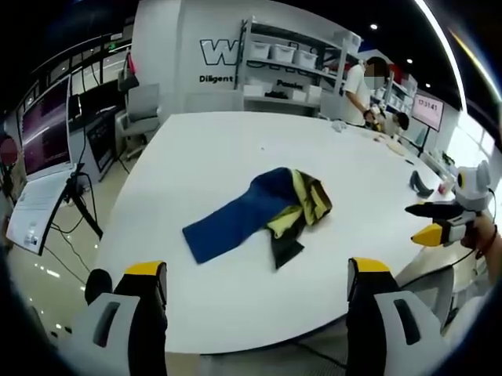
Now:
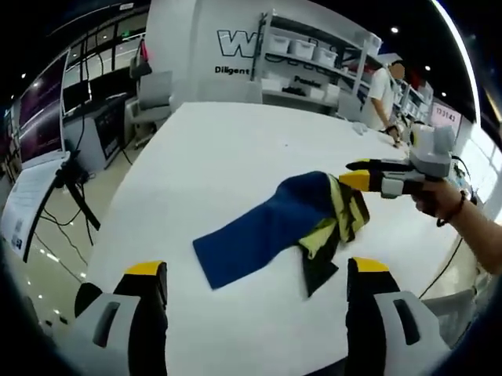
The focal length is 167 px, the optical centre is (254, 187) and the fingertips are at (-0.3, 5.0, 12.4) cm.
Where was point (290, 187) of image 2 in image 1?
[260, 182]
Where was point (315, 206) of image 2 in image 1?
[281, 196]
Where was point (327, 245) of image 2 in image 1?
[292, 227]
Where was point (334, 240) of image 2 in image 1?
[300, 224]
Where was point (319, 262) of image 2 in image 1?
[285, 241]
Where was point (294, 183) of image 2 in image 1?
[263, 179]
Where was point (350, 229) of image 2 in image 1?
[314, 214]
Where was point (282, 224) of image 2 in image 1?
[254, 212]
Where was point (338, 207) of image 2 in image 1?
[301, 196]
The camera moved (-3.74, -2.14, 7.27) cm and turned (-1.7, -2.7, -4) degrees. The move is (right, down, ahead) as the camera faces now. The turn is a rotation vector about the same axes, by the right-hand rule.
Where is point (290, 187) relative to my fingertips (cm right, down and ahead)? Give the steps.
Match in image 1: (260, 182)
Lens distortion: small
Corrected for the turn = (260, 182) rotated by (1.7, 2.7, 4) degrees = (268, 178)
Disparity in x = 268 - 290 = -22 px
Pixels from centre = 268 - 254 = 14 px
Depth = (focal length * move right - pixels from centre * move ahead) / disparity = (167 * (-3.74) - 14 * 7.27) / (-22) = (-624.58 - 101.78) / (-22) = -726.36 / (-22) = 33.0 cm
Right of the camera = (x - centre x) * depth / focal length = (290 - 254) * 33.0 / 167 = 7.1 cm
Down from the camera = (y - centre y) * depth / focal length = (187 - 187) * 33.0 / 167 = 0.0 cm
From the fingertips = (right, down, depth) - fingertips = (7.1, 0.0, 33.0) - (-0.3, 5.0, 12.4) = (7.4, -5.0, 20.6) cm
Between the fingers? no
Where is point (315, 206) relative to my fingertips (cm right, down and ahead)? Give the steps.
Match in image 1: (281, 196)
Lens distortion: too large to triangulate
Estimated depth: about 30.6 cm
Right of the camera: about 11.7 cm
Down from the camera: about 3.5 cm
From the fingertips = (right, down, depth) - fingertips = (11.7, 3.5, 30.6) - (-0.3, 5.0, 12.4) = (12.0, -1.5, 18.2) cm
Between the fingers? no
